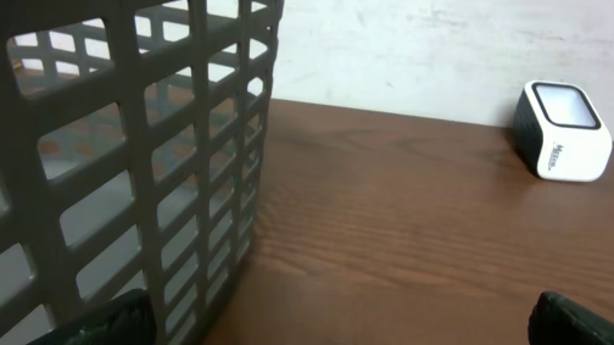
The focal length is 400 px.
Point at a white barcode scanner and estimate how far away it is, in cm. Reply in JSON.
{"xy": [561, 131], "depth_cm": 45.5}
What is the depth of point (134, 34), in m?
0.112
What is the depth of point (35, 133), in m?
0.091
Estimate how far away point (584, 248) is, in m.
0.388
